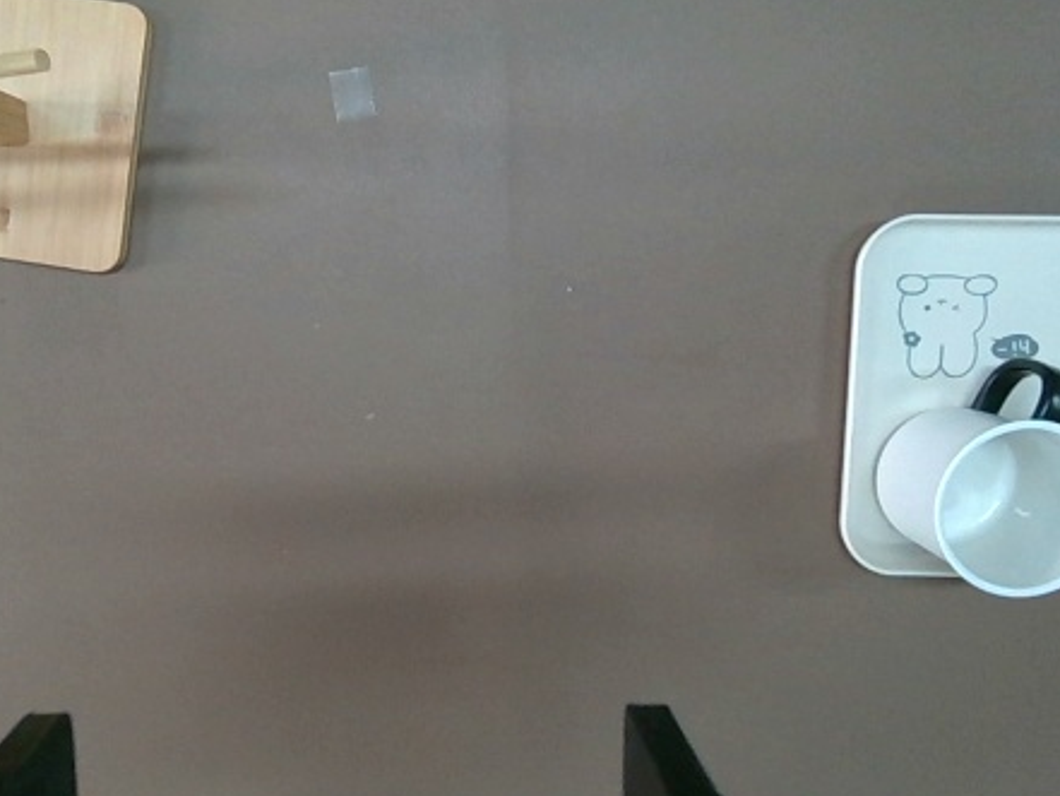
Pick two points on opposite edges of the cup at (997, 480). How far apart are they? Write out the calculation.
Physical span ~ 10.7 cm
Endpoints: (954, 409), (1059, 584)
Span in the image = sqrt((1059 - 954)**2 + (584 - 409)**2) = 204 px
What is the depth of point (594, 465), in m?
0.576
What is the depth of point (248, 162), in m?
0.562
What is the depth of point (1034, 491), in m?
0.560
